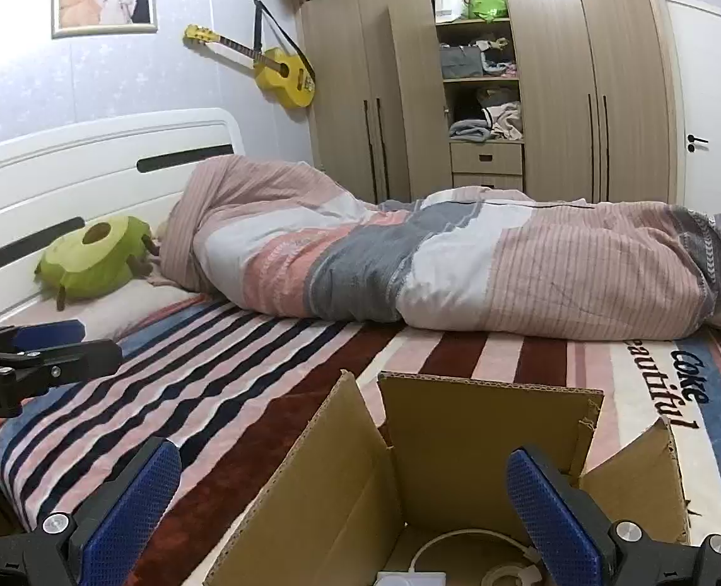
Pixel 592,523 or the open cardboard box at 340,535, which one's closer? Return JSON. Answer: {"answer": "pixel 592,523"}
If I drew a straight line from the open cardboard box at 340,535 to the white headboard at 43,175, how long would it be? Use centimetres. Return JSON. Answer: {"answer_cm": 130}
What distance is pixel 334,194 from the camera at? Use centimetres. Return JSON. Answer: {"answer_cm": 118}
